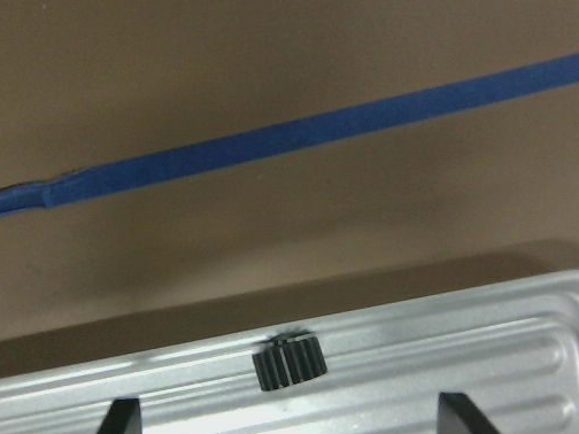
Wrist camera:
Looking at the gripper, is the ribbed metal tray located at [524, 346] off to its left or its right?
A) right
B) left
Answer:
A
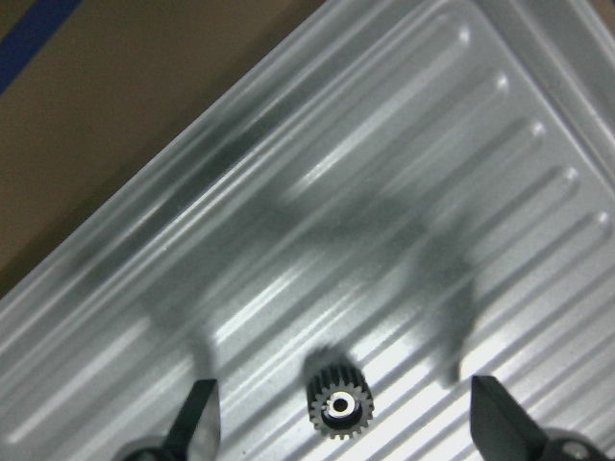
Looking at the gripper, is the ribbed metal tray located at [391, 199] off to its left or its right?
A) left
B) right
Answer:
B
